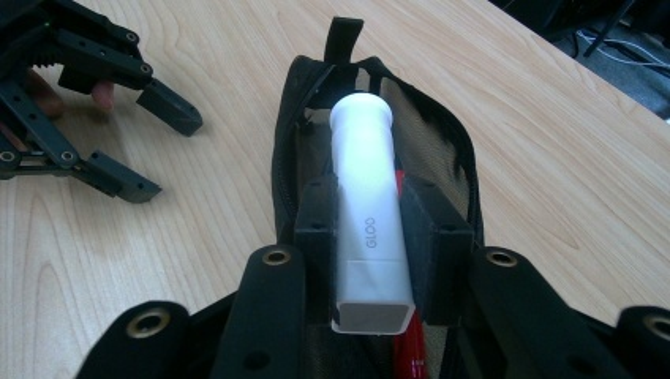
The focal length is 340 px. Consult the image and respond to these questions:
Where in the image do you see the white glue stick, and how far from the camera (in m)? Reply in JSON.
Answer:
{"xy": [367, 207], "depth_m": 0.100}

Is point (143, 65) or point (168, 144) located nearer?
point (143, 65)

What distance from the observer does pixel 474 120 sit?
0.934ft

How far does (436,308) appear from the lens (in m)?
0.08

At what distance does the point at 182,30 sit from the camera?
1.050ft

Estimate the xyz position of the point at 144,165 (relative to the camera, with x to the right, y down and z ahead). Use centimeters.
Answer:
(-12.7, -1.6, 22.9)

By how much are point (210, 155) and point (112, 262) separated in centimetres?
8.9

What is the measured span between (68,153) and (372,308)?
0.576 ft

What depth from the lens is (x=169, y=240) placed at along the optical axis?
20.0 cm

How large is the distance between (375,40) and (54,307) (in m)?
0.32

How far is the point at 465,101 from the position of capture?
0.977ft

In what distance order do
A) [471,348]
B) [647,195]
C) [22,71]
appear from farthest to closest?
[647,195], [22,71], [471,348]

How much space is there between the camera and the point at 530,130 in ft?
0.94

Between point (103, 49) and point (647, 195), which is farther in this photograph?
point (647, 195)

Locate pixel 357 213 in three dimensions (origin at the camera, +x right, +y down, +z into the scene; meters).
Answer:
(0.007, 0.007, 0.098)

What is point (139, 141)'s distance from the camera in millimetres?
240

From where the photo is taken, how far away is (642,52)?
1.48 metres

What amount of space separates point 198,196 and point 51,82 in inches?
6.38

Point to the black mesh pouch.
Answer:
(441, 149)
